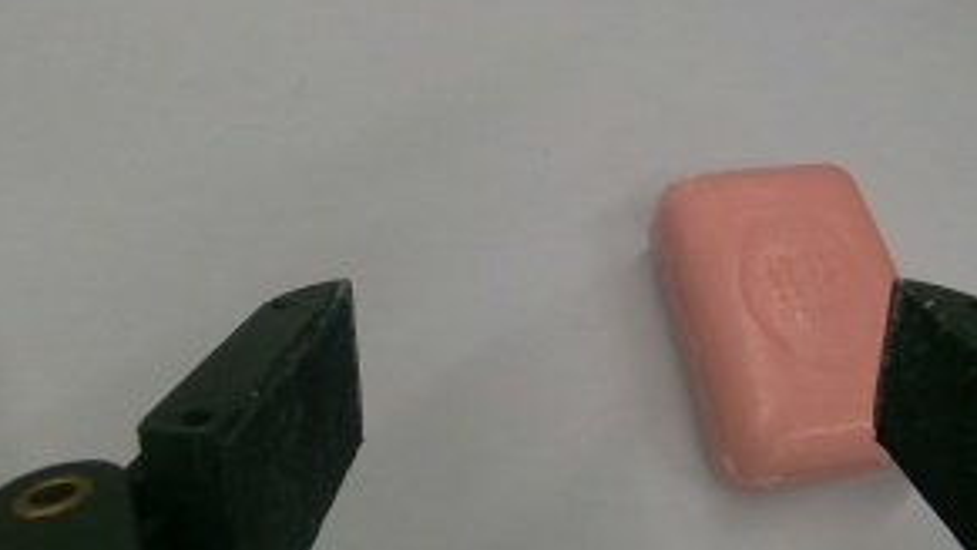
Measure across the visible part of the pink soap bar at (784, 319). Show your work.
Physical size: about 7.4 cm
Opposite edges: (759, 173), (811, 474)
Apparent size = sqrt((811 - 759)^2 + (474 - 173)^2) = 305 px
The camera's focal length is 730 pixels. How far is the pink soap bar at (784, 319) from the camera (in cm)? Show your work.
Depth = focal length * physical size / apparent size = 730 * 7.4 / 305 = 17.7 cm
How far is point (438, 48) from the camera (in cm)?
24.0
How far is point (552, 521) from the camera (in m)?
0.163
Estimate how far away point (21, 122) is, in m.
0.215
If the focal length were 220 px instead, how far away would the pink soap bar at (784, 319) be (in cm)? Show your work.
Depth = focal length * physical size / apparent size = 220 * 7.4 / 305 = 5.3 cm
